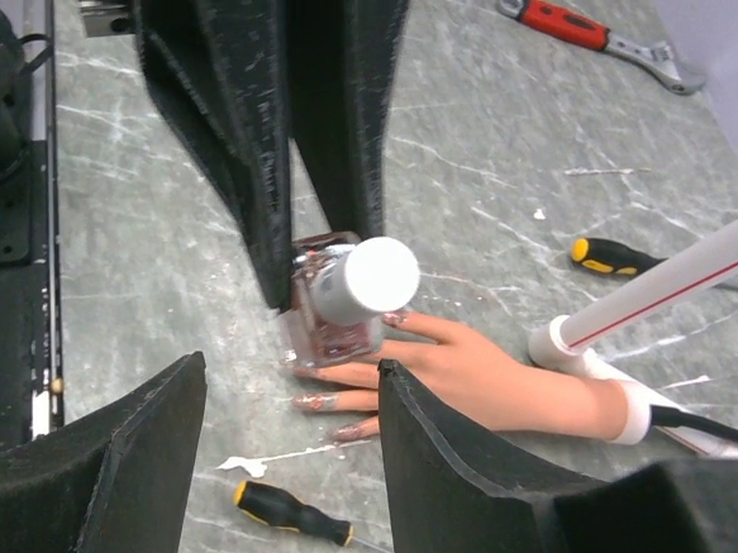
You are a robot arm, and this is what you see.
Query: To get to the bottle at (353,277), what vertical direction in the photo does the screwdriver at (267,503) need to move in?
Result: up
Query: What sideways direction in this view does the screwdriver at (267,503) need to be moved for it to be in line with the gripper?
Result: right
Query: The screwdriver at (267,503) is where the bottle at (353,277) needs to go. Does it have to move closer to the camera or farther from the camera?
Result: farther
